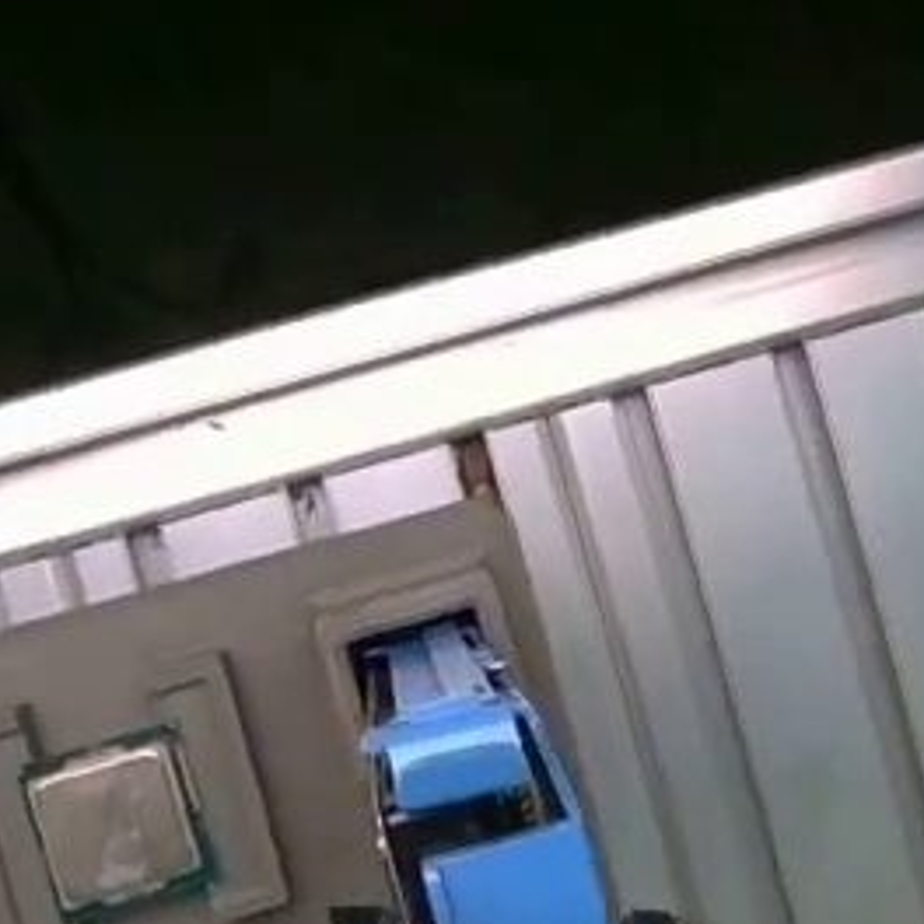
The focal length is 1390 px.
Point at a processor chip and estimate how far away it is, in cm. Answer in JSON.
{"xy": [113, 817], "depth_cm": 30.5}
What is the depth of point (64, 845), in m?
0.305
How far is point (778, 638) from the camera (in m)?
0.331
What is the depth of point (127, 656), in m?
0.316
